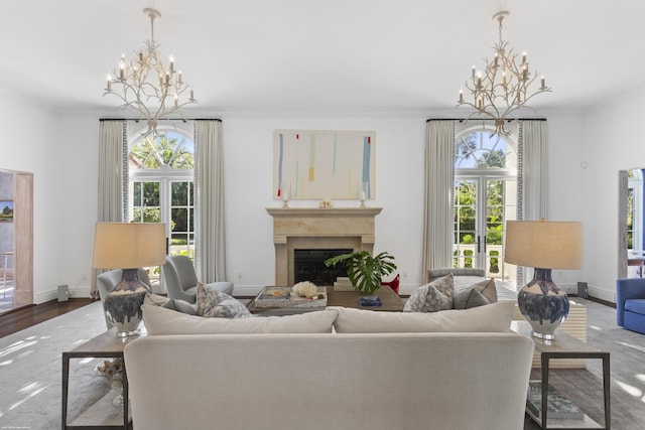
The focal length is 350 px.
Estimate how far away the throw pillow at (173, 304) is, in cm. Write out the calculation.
Edges: (144, 297), (197, 310)
Physical size ≈ 32.1 cm
Size in pixels = √((197 - 144)² + (310 - 297)²) = 55 px
Distance from the camera = focal length × physical size / size in pixels = 350 × 32.1 / 55 = 204.3 cm
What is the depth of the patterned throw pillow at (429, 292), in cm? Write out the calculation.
Edges: (405, 302), (453, 302)
Physical size ≈ 31.7 cm
Size in pixels = 453 - 405 = 48 px
Distance from the camera = focal length × physical size / size in pixels = 350 × 31.7 / 48 = 231.1 cm
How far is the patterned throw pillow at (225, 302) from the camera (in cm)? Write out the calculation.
Edges: (197, 310), (251, 313)
Physical size ≈ 33.0 cm
Size in pixels = √((251 - 197)² + (313 - 310)²) = 54 px
Distance from the camera = focal length × physical size / size in pixels = 350 × 33.0 / 54 = 213.9 cm
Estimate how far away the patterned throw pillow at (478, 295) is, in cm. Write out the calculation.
Edges: (453, 299), (497, 290)
Physical size ≈ 29.3 cm
Size in pixels = √((497 - 453)² + (299 - 290)²) = 45 px
Distance from the camera = focal length × physical size / size in pixels = 350 × 29.3 / 45 = 227.9 cm
